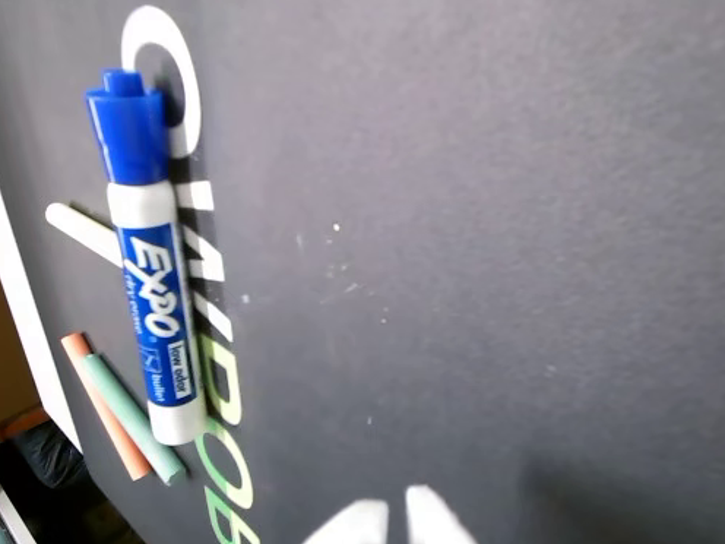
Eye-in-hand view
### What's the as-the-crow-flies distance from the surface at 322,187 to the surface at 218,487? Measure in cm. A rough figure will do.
About 15 cm

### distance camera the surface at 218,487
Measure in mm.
About 207 mm

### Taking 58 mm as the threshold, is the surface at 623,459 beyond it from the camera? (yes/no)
Yes

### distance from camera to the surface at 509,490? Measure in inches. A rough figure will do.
About 4 in

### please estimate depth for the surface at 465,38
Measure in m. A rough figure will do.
About 0.08 m

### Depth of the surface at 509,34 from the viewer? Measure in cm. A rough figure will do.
About 7 cm

